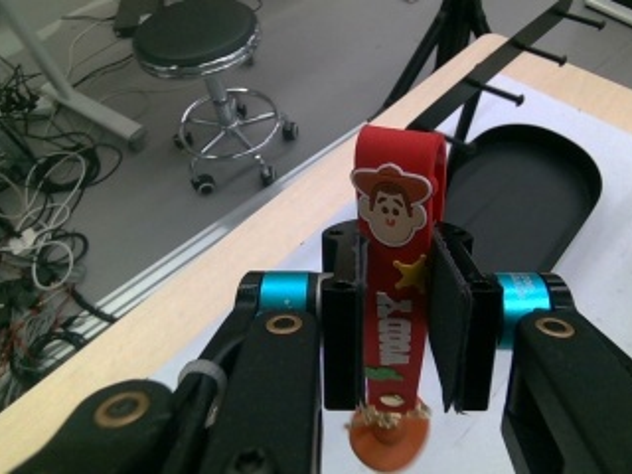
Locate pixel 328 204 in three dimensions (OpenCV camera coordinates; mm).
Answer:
(17, -39, 519)

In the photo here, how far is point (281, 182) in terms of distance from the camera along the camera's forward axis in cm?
140.0

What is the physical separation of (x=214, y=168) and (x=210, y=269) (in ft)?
3.381

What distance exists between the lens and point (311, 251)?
463mm

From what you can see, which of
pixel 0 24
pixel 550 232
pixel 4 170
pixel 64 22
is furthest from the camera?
pixel 64 22

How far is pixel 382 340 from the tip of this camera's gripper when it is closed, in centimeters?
2.1

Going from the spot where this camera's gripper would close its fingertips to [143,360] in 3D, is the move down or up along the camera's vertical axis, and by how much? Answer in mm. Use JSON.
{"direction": "down", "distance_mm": 112}

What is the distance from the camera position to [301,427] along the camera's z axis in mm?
51

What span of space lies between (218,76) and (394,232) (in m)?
1.261

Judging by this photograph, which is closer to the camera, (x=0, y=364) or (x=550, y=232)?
(x=550, y=232)

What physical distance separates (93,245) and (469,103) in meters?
1.251

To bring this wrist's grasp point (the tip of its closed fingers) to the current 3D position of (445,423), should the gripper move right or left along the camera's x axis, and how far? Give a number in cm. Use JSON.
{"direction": "right", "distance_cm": 9.1}

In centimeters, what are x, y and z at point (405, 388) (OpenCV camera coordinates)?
(2.8, 4.7, 13.1)

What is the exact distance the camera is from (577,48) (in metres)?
1.680

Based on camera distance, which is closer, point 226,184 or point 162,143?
point 226,184

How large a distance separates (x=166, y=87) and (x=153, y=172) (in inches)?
17.79

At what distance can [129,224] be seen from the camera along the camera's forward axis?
1.357 metres

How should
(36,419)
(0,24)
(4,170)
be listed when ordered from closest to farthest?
(36,419)
(4,170)
(0,24)

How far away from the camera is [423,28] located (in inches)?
72.33

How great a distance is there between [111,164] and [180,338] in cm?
125.3

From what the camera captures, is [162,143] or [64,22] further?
[64,22]

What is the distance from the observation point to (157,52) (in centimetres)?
102.3

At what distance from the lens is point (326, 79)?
5.508 ft

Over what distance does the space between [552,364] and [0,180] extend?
1711mm

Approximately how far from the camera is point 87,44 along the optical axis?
1952mm

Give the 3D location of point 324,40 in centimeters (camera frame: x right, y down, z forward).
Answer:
(4.1, -84.2, 183.5)

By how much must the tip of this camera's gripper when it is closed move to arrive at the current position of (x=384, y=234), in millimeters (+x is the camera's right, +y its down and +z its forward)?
(-4, -8, -18)
